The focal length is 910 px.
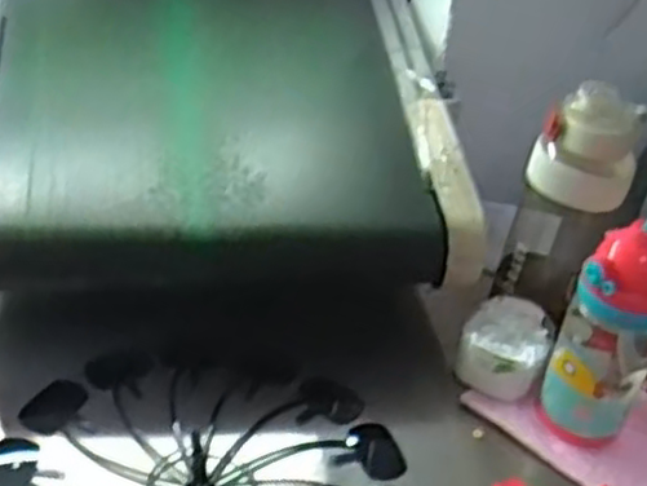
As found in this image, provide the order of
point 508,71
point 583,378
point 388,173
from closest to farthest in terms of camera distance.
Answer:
point 583,378, point 388,173, point 508,71

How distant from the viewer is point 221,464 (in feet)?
2.396

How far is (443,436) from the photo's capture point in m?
0.784

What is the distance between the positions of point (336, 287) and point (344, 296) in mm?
11

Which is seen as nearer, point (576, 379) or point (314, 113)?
point (576, 379)

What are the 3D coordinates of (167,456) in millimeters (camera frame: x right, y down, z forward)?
(-126, 172, 727)

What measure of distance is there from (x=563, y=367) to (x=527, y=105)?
1.237 ft

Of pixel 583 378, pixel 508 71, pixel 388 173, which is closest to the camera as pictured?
pixel 583 378

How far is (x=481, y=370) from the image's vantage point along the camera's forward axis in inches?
31.52

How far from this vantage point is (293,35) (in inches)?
38.16

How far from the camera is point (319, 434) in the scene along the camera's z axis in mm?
767

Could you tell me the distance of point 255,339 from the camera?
79.7cm

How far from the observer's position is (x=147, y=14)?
94.5 centimetres

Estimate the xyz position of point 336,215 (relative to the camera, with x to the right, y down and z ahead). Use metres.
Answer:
(0.011, -0.025, 0.802)

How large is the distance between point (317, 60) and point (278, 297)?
282mm

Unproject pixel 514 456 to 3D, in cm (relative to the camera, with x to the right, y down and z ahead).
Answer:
(16.2, 18.1, 77.1)

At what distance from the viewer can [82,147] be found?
809mm

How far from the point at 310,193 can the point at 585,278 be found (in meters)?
0.249

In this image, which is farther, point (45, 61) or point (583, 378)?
point (45, 61)

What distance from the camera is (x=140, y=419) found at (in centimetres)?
76.6

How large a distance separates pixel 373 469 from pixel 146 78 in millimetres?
429

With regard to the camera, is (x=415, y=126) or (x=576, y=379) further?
(x=415, y=126)

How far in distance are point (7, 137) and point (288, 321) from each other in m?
0.300
